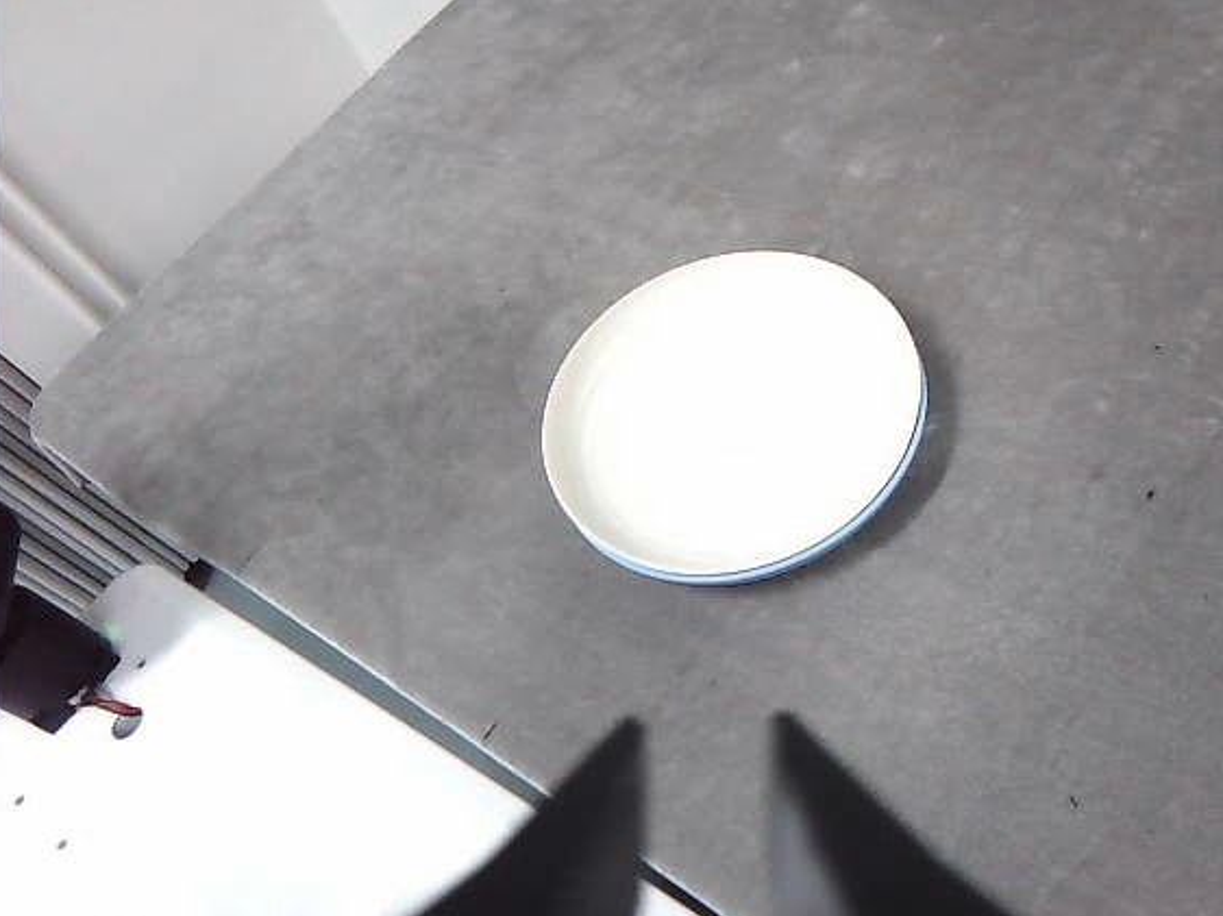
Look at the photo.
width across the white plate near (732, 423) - 20 centimeters
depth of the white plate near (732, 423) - 53 centimeters
